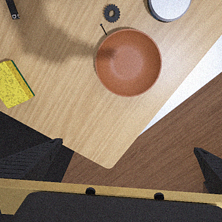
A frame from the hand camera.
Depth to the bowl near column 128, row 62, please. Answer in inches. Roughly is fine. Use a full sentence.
The distance from the camera to the bowl near column 128, row 62 comes out to 17 in.

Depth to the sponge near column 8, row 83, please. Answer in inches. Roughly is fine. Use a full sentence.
The distance from the camera to the sponge near column 8, row 83 comes out to 17 in.

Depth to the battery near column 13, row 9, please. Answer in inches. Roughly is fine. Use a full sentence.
The distance from the camera to the battery near column 13, row 9 comes out to 15 in.

